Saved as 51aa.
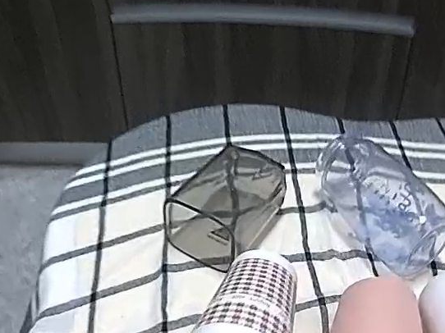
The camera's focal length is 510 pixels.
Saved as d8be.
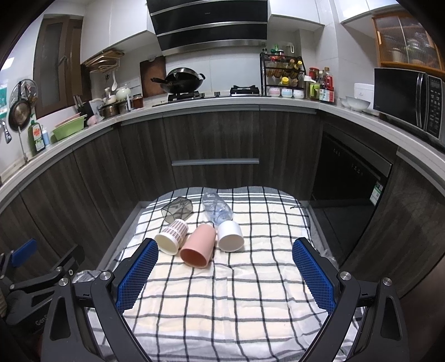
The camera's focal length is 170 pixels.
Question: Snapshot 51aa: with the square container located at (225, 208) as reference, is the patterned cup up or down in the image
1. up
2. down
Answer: 2

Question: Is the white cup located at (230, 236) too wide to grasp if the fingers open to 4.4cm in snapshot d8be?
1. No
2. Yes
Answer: 2

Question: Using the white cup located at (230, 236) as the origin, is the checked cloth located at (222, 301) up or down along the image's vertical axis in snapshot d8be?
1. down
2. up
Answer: 1

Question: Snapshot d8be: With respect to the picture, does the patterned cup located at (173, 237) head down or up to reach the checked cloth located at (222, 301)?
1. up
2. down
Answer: 2

